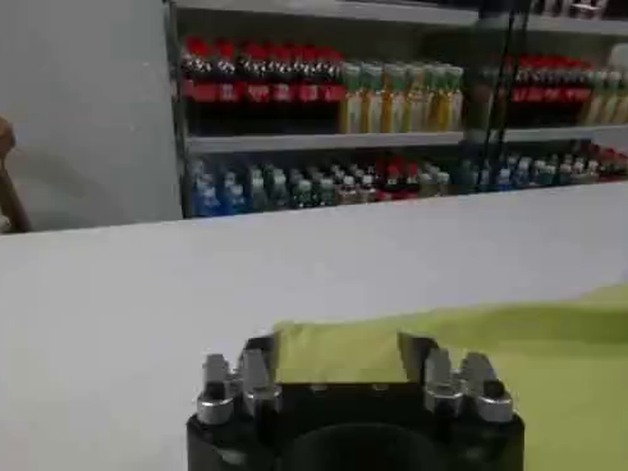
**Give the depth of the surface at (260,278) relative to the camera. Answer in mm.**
386

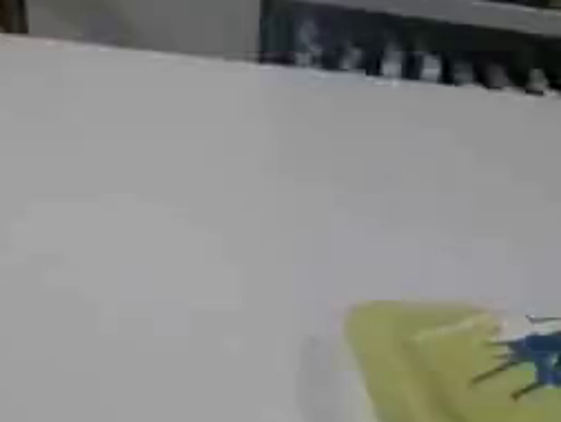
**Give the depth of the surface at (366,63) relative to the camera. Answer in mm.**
1380

